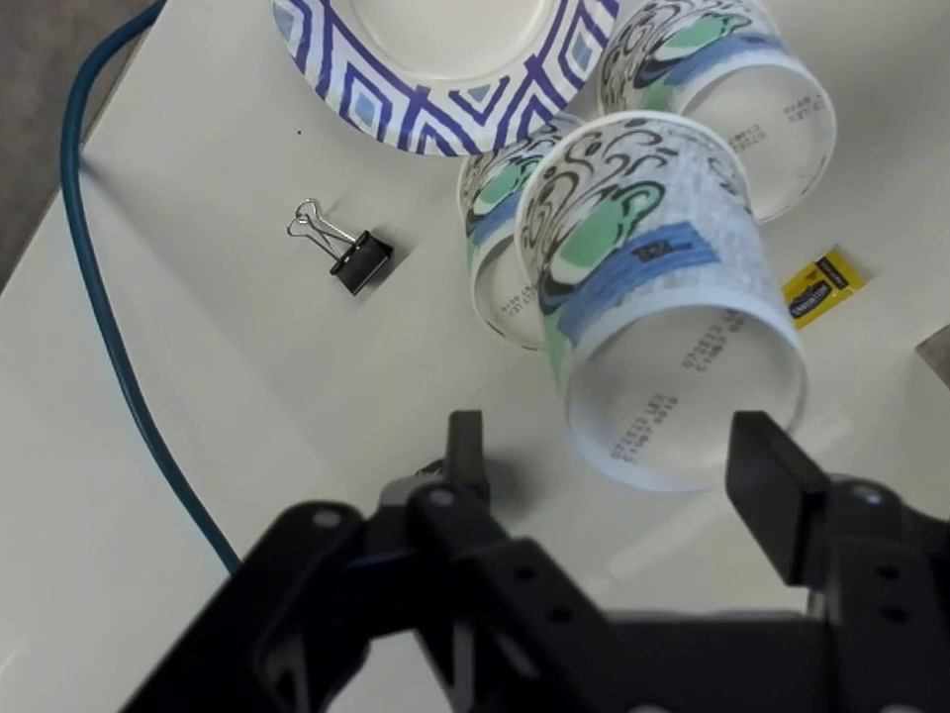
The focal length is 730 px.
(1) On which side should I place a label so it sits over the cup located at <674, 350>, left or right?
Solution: Right.
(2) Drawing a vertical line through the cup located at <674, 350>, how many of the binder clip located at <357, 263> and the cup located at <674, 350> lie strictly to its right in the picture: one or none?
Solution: None.
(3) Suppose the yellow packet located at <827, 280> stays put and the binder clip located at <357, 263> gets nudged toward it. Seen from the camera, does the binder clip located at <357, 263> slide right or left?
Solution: Right.
